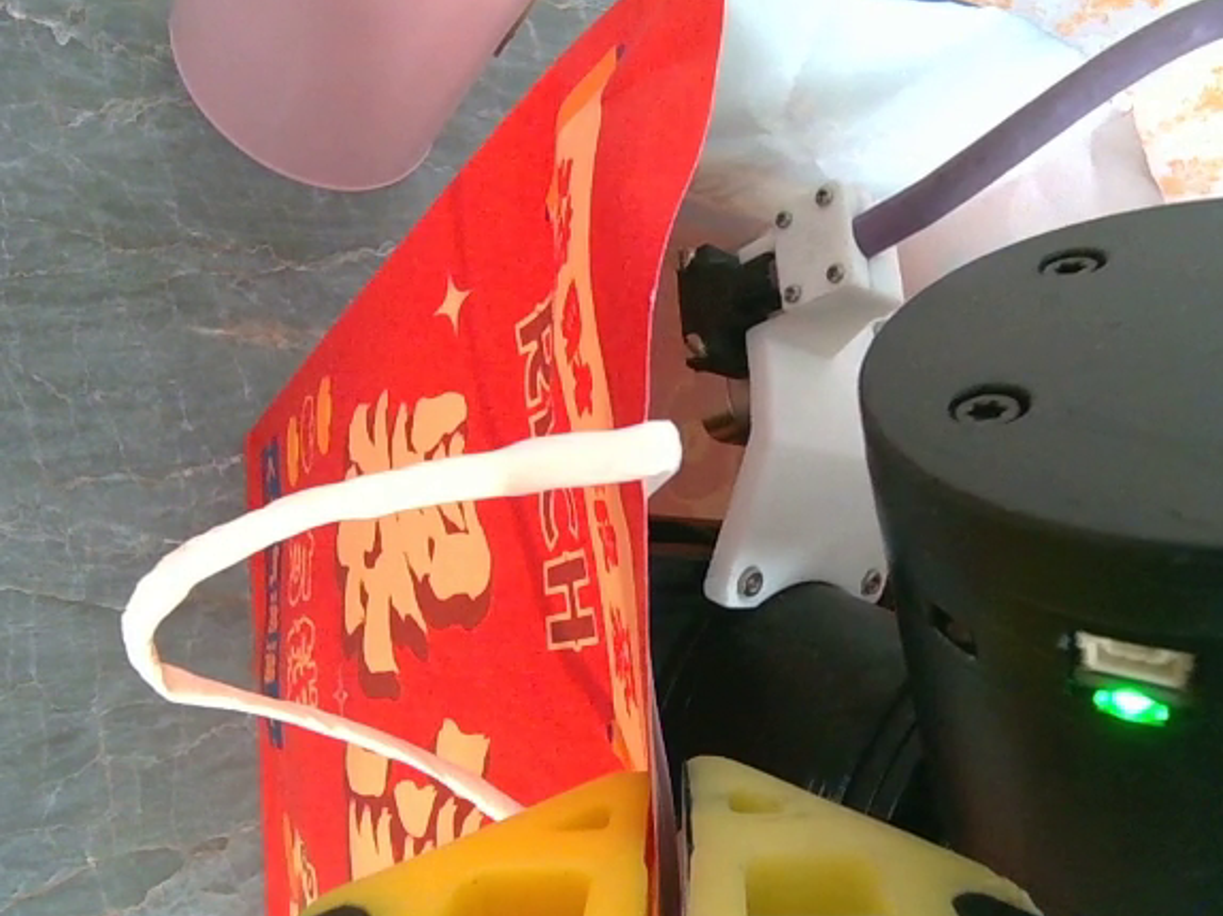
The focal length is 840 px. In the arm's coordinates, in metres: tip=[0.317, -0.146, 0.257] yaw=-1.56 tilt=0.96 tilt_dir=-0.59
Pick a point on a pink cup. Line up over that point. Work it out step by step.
Pink cup: at (333, 82)
Going straight down, the gripper lands at: (230, 765)
Offset right in the image ≈ -0.011 m, ignoring height (the point only appears right of the landing spot because of the viewpoint)
Offset up in the image ≈ 0.227 m
Image right, in the arm's axes = (cos(yaw), sin(yaw)) = (cos(-1.56), sin(-1.56)) = (0.011, -1.000)
Image up, in the arm's axes = (-sin(yaw), cos(yaw)) = (1.000, 0.011)
Move = offset right × image right + offset up × image up = -0.011 × (0.011, -1.000) + 0.227 × (1.000, 0.011) = (0.227, 0.013) m
Target = tip + move = (0.317, -0.146) + (0.227, 0.013) = (0.544, -0.133) m
Length of the move = √(0.227² + 0.013²) = 0.227 m
Already lined up (within 0.02 m)? 0.227 ≥ 0.02, so no
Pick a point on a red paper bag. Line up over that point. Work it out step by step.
Red paper bag: at (471, 629)
Going straight down, the gripper lands at: (230, 765)
Offset right in the image ≈ -0.002 m
Offset up in the image ≈ 0.025 m
Image right, in the arm's axes = (cos(yaw), sin(yaw)) = (cos(-1.56), sin(-1.56)) = (0.011, -1.000)
Image up, in the arm's axes = (-sin(yaw), cos(yaw)) = (1.000, 0.011)
Move = offset right × image right + offset up × image up = -0.002 × (0.011, -1.000) + 0.025 × (1.000, 0.011) = (0.025, 0.002) m
Target = tip + move = (0.317, -0.146) + (0.025, 0.002) = (0.342, -0.144) m
Length of the move = √(0.025² + 0.002²) = 0.025 m
Already lined up (within 0.02 m)? 0.025 ≥ 0.02, so no
